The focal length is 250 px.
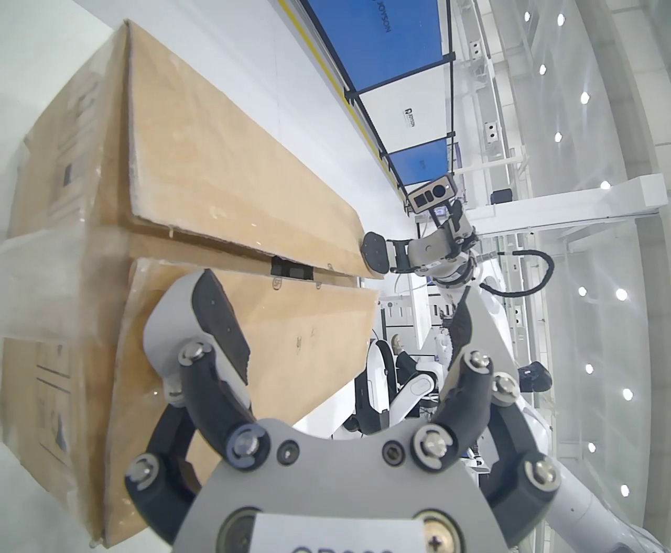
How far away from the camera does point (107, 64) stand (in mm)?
107

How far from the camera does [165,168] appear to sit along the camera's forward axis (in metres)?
0.11

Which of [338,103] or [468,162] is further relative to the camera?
[468,162]

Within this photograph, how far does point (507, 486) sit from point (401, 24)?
3.01 meters

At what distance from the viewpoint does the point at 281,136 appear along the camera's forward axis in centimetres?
162.4

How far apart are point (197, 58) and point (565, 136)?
24.650 ft

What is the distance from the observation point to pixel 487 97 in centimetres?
522.3

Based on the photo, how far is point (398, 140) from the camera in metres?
3.75

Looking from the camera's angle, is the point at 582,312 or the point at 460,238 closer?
the point at 460,238

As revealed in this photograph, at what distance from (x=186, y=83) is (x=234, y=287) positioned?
0.12m

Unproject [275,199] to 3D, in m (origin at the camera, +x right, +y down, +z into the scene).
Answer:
(-0.049, -0.058, 0.186)

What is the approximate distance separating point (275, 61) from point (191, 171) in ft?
6.74

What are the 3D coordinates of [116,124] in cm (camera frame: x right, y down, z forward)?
(-10.0, -6.7, 10.3)

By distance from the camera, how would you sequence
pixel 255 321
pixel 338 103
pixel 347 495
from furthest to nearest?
pixel 338 103, pixel 255 321, pixel 347 495

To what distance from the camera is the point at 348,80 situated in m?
2.60

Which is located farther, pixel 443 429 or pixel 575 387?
pixel 575 387

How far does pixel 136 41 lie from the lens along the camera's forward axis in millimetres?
109

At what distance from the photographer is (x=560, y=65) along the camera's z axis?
16.648ft

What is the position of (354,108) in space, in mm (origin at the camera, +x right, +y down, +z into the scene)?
(150, -2039, 2970)

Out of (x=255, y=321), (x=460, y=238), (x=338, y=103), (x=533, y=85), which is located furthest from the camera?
(x=533, y=85)

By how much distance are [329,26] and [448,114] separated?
6.339 feet

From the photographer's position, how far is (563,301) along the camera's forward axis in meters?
6.04

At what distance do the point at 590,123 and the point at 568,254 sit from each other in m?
2.98
